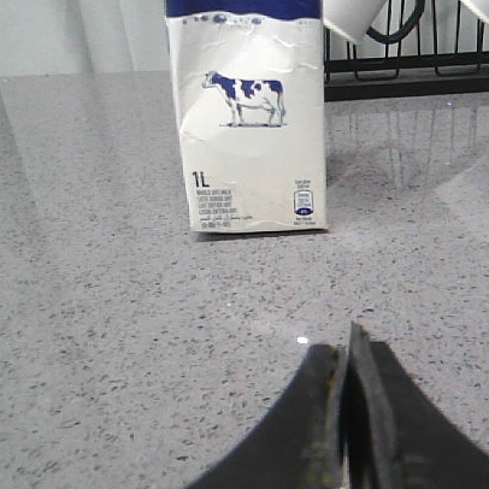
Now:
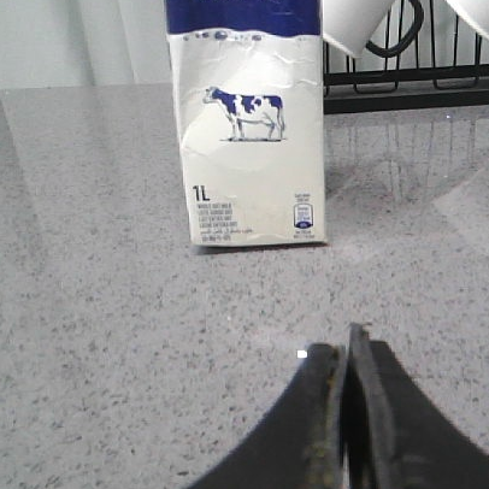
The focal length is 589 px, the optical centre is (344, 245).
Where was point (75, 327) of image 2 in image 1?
[73, 313]
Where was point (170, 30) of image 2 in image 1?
[168, 13]
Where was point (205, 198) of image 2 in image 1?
[204, 184]
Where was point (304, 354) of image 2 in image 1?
[304, 343]
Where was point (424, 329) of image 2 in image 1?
[426, 315]
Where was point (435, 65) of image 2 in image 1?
[436, 52]
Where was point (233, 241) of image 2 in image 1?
[232, 228]
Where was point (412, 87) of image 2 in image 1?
[413, 74]
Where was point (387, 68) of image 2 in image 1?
[388, 55]
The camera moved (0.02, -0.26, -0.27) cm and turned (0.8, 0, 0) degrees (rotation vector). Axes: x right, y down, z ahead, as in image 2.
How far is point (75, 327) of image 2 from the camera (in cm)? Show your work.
In image 1: (73, 313)
Lens distortion: small
Corrected for the turn = (73, 313) rotated by (-0.8, 0, 0) degrees = (73, 321)
Parallax in y = 321 − 327 = -6 px, too small to triangulate
Depth ≈ 26.6 cm
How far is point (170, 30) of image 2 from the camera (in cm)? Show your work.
In image 1: (168, 13)
Lens distortion: small
Corrected for the turn = (168, 13) rotated by (-0.8, 0, 0) degrees = (169, 22)
Parallax in y = 22 − 30 = -8 px, too small to triangulate
Depth ≈ 27.3 cm
